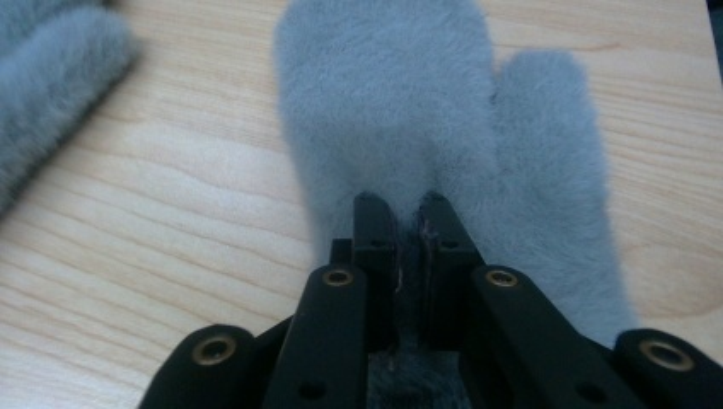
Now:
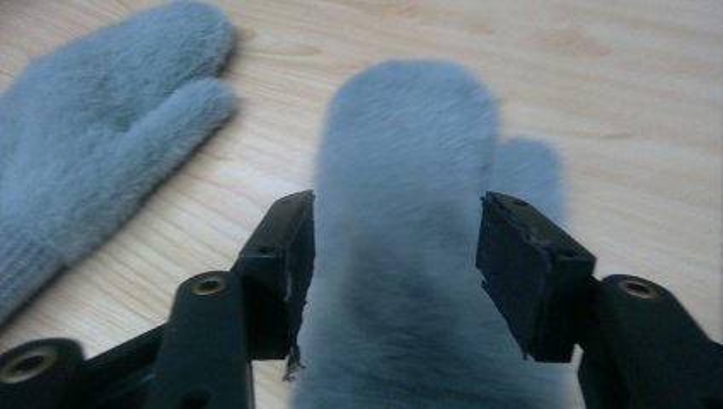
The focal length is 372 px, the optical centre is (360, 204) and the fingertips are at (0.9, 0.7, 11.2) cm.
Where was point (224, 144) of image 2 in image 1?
[129, 100]
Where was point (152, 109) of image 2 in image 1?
[5, 56]
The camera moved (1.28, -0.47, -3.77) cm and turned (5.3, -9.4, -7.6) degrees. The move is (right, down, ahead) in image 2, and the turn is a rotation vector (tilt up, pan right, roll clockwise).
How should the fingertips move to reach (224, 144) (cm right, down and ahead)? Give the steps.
Match in image 1: (129, 100)
Lens distortion: small
Without the rotation = (129, 100) rotated by (-5.3, 9.4, 7.6) degrees = (222, 120)
Disparity in y = 120 - 144 = -24 px
Pixels from centre = 120 - 204 = -84 px
Depth = (focal length * move down - pixels from centre * move ahead) / disparity = (372 * (-0.47) - (-84) * (-3.77)) / (-24) = (-174.84 - 316.68) / (-24) = -491.52 / (-24) = 20.5 cm
Right of the camera = (x - centre x) * depth / focal length = (224 - 360) * 20.5 / 372 = -7.5 cm
Down from the camera = (y - centre y) * depth / focal length = (144 - 204) * 20.5 / 372 = -3.3 cm
From the fingertips = (right, down, depth) - fingertips = (-7.5, -3.3, 20.5) - (0.9, 0.7, 11.2) = (-8.4, -4.0, 9.3) cm
Between the fingers? no
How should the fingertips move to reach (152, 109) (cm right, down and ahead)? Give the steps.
Match in image 1: (5, 56)
Lens distortion: small
Without the rotation = (5, 56) rotated by (-5.3, 9.4, 7.6) degrees = (132, 75)
Disparity in y = 75 - 109 = -34 px
Pixels from centre = 75 - 204 = -129 px
Depth = (focal length * move down - pixels from centre * move ahead) / disparity = (372 * (-0.47) - (-129) * (-3.77)) / (-34) = (-174.84 - 486.33) / (-34) = -661.17 / (-34) = 19.4 cm
Right of the camera: about -11.0 cm
Down from the camera: about -5.0 cm
From the fingertips = (right, down, depth) - fingertips = (-11.0, -5.0, 19.4) - (0.9, 0.7, 11.2) = (-11.9, -5.7, 8.2) cm
Between the fingers? no
